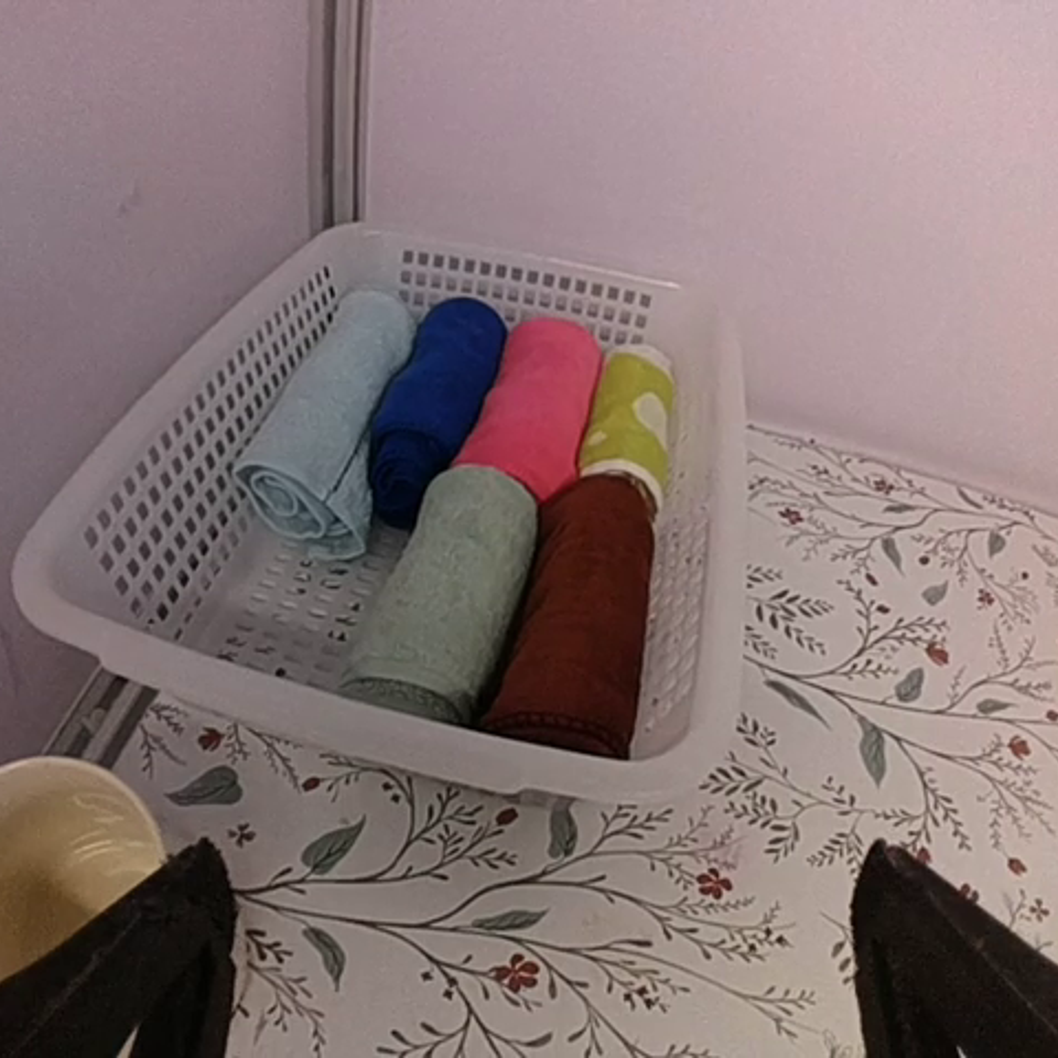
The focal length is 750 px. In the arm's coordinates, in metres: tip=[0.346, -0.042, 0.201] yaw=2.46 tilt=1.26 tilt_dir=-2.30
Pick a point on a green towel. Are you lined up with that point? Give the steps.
Green towel: at (424, 660)
Where the gripper would land if lowered vertically: (468, 1047)
Error right in the picture ≈ -0.027 m
Error up in the picture ≈ 0.127 m
Picture right, in the arm's axes = (cos(yaw), sin(yaw)) = (cos(2.46), sin(2.46)) = (-0.777, 0.630)
Picture up, in the arm's axes = (-sin(yaw), cos(yaw)) = (-0.630, -0.777)
Move = error right × picture right + error up × picture up = -0.027 × (-0.777, 0.630) + 0.127 × (-0.630, -0.777) = (-0.059, -0.116) m
New position = tip + move = (0.346, -0.042) + (-0.059, -0.116) = (0.287, -0.158) m
Length of the move = √((-0.059)² + (-0.116)²) = 0.130 m
Lined up (within 0.02 m)? 0.130 ≥ 0.02, so no
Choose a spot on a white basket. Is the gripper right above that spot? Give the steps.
White basket: at (148, 567)
Where the gripper would land if lowered vertically: (468, 1047)
Error right in the picture ≈ -0.156 m
Error up in the picture ≈ 0.171 m
Picture right, in the arm's axes = (cos(yaw), sin(yaw)) = (cos(2.46), sin(2.46)) = (-0.777, 0.630)
Picture up, in the arm's axes = (-sin(yaw), cos(yaw)) = (-0.630, -0.777)
Move = error right × picture right + error up × picture up = -0.156 × (-0.777, 0.630) + 0.171 × (-0.630, -0.777) = (0.013, -0.231) m
New position = tip + move = (0.346, -0.042) + (0.013, -0.231) = (0.359, -0.273) m
Length of the move = √(0.013² + (-0.231)²) = 0.231 m
Lined up (within 0.02 m)? 0.231 ≥ 0.02, so no
